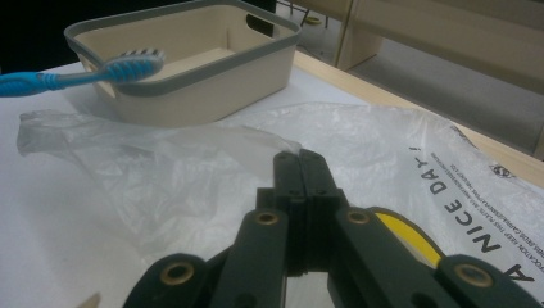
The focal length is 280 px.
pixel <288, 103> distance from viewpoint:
42 cm.
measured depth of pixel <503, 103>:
187 cm.
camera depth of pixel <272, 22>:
44 cm.
